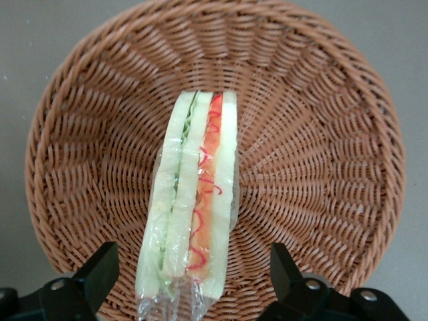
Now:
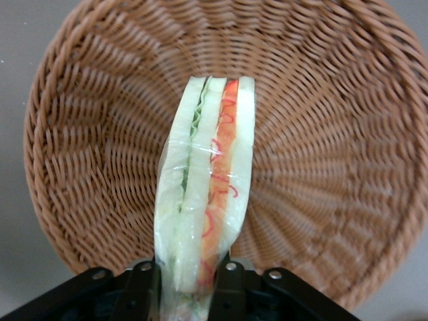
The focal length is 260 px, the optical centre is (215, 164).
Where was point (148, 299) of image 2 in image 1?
on the gripper
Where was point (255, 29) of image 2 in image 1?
[245, 61]
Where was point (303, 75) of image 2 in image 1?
[287, 104]
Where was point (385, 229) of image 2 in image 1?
[357, 243]
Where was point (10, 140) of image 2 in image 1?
[7, 152]
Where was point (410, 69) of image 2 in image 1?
[377, 106]
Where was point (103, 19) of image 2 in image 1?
[110, 49]
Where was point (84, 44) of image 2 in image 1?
[90, 69]
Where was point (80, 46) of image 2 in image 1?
[86, 71]
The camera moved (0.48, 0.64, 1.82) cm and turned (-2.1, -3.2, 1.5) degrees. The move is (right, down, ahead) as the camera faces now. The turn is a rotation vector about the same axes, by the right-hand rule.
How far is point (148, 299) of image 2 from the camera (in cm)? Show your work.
Match in image 1: it moves with the camera, so can't triangulate
Estimated depth ~ 9.1 cm
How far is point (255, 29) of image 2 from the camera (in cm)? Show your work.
Match in image 1: (245, 61)
Lens distortion: small
With the camera's turn undone = (245, 61) rotated by (2.1, 3.2, -1.5) degrees = (258, 48)
Parallax in y = 48 - 29 = 19 px
Pixels from centre = 48 - 164 = -116 px
Depth = (focal length * move down - pixels from centre * move ahead) / parallax = (260 * 0.64 - (-116) * 1.82) / 19 = (166.4 - (-211.12)) / 19 = 377.52 / 19 = 19.9 cm
